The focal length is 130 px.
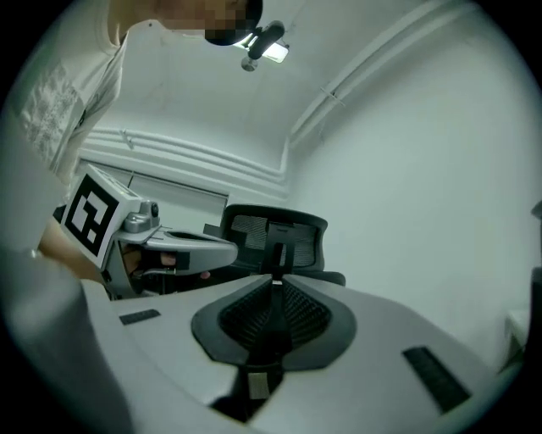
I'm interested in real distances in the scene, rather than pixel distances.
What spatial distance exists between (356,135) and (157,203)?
2.958 metres

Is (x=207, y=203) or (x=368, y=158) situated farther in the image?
(x=207, y=203)

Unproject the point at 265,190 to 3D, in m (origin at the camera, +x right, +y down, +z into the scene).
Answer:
(-0.115, -0.416, 2.122)

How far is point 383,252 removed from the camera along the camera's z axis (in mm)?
764

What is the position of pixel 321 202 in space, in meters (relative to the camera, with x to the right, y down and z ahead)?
(0.610, -0.161, 1.530)

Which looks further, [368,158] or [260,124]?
[260,124]

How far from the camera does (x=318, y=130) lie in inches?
72.68

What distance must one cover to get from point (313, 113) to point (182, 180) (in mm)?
2173

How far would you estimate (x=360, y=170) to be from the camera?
1083 millimetres

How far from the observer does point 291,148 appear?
211.6cm

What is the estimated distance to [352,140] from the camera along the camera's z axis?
1.203 m

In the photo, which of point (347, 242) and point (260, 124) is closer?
point (347, 242)

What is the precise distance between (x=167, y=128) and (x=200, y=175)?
3.946 ft

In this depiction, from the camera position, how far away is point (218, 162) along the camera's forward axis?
185.0 cm

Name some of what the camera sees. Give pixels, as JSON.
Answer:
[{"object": "chair", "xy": [276, 237]}]

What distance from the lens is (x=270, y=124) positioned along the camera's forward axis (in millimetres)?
2061

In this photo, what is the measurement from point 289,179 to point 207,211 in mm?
1567

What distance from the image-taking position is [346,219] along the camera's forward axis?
3.770 feet
